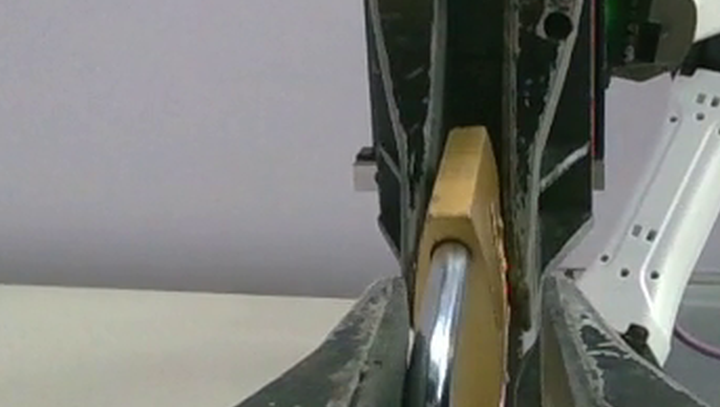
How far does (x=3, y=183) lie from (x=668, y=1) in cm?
73.4

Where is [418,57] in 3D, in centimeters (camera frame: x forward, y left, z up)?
(23.5, -1.6, 3.8)

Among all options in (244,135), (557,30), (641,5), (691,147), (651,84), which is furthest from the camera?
(244,135)

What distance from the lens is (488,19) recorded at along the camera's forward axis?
0.779 feet

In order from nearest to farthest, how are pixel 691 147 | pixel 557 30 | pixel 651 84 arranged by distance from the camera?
pixel 557 30
pixel 691 147
pixel 651 84

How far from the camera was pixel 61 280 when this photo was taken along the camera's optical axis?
0.963 meters

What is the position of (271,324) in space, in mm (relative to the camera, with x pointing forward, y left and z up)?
(836, 76, -108)

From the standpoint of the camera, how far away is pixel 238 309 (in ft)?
2.832

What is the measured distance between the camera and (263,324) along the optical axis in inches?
32.93

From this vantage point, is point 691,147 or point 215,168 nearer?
point 691,147

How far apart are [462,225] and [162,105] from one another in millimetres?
728

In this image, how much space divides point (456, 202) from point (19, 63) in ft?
2.543

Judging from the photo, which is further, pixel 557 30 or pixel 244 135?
pixel 244 135

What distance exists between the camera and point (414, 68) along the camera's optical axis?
0.768ft

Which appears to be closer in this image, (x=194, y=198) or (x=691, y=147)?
(x=691, y=147)

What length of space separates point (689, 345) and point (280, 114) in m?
0.423

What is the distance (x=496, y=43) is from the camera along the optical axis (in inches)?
9.24

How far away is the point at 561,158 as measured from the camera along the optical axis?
25.5 cm

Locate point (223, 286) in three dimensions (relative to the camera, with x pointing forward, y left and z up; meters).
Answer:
(0.939, 0.133, -0.083)

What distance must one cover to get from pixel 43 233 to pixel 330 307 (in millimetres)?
305

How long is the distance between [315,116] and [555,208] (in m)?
0.602

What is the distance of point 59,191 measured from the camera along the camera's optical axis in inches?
36.20

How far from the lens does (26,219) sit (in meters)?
0.939
